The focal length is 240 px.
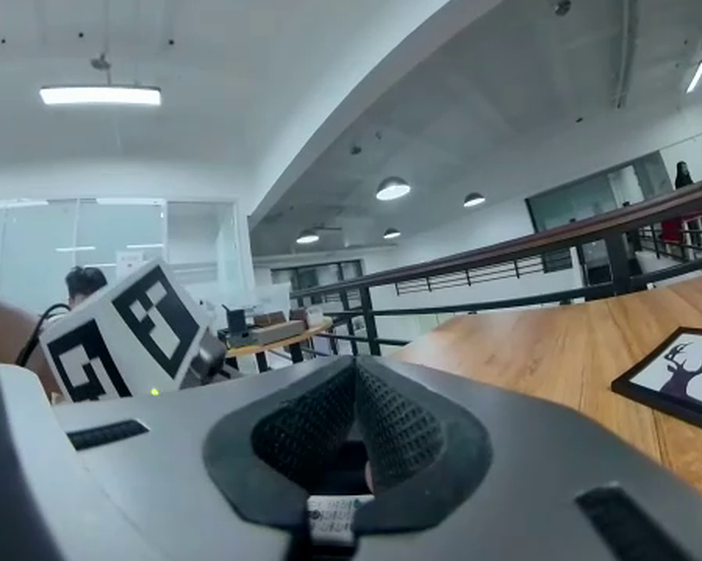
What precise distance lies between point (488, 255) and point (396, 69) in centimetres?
137.1

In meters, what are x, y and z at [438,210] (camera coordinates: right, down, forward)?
(2.895, -2.246, 7.228)

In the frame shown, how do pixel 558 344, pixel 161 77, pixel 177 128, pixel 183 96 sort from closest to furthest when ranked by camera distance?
pixel 558 344 → pixel 161 77 → pixel 183 96 → pixel 177 128

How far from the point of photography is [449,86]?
2950 mm

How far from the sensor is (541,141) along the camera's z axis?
437.9cm

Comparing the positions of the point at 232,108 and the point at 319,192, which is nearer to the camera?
the point at 232,108

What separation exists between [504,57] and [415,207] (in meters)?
5.492

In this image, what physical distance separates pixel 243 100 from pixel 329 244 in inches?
184.57

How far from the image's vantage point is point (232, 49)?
6.313ft

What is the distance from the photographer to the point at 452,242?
282.26 inches

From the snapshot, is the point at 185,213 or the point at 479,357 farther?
the point at 185,213

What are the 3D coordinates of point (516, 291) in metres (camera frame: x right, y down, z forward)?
(4.878, 0.479, 6.236)

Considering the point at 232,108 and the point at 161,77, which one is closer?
the point at 161,77

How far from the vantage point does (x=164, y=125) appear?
2651 mm

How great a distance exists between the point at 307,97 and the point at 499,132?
4894 millimetres

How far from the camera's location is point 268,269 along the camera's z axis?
6702 millimetres

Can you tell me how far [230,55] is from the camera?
200.7cm

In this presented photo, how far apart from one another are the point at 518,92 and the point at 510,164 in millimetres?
2513

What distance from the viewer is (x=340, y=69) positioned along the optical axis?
4.726ft

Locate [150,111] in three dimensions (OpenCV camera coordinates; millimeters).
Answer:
(-3053, -2368, 2323)

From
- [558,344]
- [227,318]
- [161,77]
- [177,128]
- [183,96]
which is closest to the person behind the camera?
[558,344]

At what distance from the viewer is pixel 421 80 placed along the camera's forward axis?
279.7 centimetres

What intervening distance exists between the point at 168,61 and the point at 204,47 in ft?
1.792
